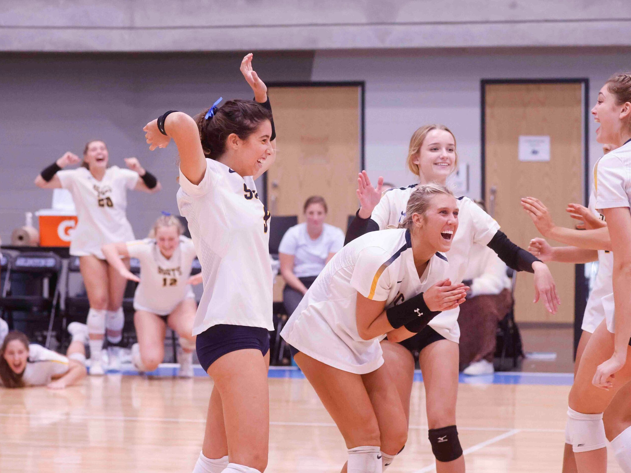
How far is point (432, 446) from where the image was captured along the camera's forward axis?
17.3 ft

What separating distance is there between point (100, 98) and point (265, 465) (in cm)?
1558

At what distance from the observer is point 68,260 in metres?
16.5

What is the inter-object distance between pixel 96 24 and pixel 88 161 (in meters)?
4.91

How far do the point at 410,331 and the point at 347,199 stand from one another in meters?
14.1

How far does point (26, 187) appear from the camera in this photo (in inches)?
753

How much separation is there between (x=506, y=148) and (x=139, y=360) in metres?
7.60

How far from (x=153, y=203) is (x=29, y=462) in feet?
39.9

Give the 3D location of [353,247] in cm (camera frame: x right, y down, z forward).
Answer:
(13, 4, 512)

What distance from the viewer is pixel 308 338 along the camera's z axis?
513cm

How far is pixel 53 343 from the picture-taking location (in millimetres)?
15707

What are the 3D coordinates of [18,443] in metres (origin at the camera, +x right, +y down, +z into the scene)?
(-1.64, 1.14, 8.14)

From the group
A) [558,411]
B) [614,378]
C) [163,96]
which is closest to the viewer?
[614,378]

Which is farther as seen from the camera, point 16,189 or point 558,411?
point 16,189

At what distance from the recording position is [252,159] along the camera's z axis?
461 centimetres

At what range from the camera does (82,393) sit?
11.1 meters

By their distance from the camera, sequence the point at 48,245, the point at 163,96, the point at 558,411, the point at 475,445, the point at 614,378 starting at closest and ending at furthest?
the point at 614,378
the point at 475,445
the point at 558,411
the point at 48,245
the point at 163,96

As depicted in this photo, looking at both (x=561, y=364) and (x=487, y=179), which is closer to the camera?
(x=561, y=364)

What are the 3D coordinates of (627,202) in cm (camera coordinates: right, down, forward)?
(94, -10, 445)

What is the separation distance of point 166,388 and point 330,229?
10.5 feet

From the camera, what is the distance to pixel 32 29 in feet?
57.2

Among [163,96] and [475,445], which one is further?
[163,96]

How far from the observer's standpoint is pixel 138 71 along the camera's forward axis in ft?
63.3
